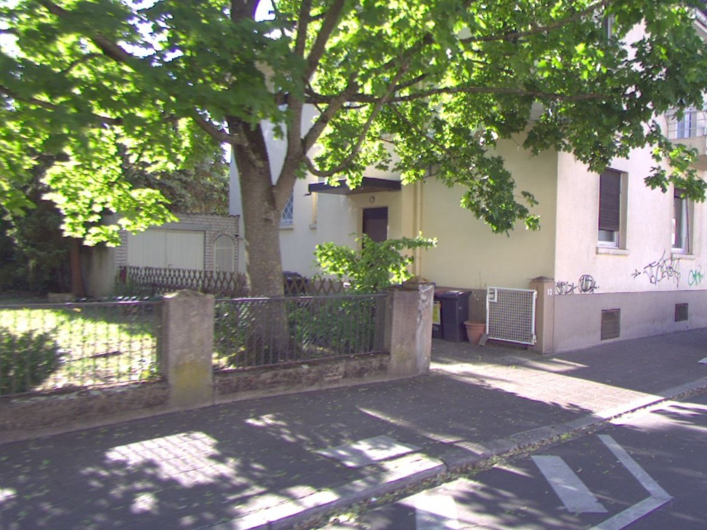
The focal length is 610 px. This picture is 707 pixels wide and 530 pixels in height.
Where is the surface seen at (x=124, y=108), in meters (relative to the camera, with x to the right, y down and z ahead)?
(-1.80, -1.19, 4.97)

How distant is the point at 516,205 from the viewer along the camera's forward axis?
30.8ft

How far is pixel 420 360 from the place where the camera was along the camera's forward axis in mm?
7949

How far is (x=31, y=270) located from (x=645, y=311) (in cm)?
1490

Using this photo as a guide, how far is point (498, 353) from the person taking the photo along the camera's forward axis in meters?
9.90

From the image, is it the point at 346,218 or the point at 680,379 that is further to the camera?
the point at 346,218

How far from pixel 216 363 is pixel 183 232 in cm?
1156

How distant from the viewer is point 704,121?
47.3 ft

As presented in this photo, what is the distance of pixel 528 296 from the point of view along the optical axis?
33.9 feet

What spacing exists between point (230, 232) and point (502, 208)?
11.0 meters

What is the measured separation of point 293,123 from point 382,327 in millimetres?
3136

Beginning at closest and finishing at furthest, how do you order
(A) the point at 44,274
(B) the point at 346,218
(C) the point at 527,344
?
(C) the point at 527,344 → (B) the point at 346,218 → (A) the point at 44,274

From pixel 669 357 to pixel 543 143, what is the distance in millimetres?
4117

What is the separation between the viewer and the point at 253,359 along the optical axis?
656cm

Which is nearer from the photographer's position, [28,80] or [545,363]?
[28,80]

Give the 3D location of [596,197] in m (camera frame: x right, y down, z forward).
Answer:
(4.56, -1.23, 11.01)

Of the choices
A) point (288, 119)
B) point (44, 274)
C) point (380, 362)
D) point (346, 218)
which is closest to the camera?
point (288, 119)

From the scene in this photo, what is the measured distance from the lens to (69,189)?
824cm

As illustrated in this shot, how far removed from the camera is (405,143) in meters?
12.5

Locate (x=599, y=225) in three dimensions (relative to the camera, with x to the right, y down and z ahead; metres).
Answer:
(4.65, -0.72, 11.10)

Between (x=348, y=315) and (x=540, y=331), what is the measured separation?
12.7 feet

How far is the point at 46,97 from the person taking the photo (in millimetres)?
4546

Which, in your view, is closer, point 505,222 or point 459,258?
point 505,222
